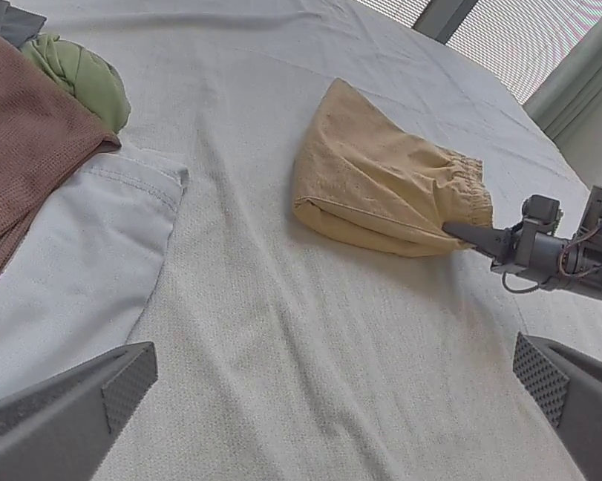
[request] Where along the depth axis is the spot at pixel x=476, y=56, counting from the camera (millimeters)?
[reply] 1451
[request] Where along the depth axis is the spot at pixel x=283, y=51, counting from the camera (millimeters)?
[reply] 592
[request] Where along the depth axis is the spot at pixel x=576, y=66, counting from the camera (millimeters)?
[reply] 1474
